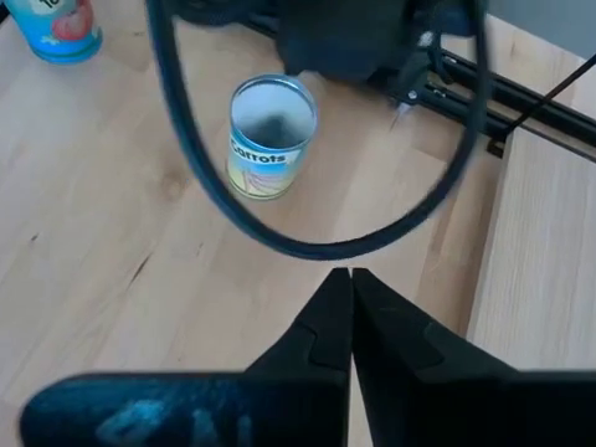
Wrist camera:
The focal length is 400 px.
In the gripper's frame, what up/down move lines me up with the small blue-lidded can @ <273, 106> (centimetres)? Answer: 2.9 centimetres up.
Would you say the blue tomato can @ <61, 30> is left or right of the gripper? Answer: Left.
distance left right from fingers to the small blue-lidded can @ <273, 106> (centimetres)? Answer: 3.7 centimetres to the left.
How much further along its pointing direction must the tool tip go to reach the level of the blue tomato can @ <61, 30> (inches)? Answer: 11.5 inches.
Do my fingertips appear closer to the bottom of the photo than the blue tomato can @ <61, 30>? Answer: Yes.
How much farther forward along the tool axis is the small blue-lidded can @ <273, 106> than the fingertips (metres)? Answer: 0.230 metres.
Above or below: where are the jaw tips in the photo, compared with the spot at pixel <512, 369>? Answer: Above.
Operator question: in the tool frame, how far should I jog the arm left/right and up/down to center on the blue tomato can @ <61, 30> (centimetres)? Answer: 22.8 centimetres to the left / 8.9 centimetres up.
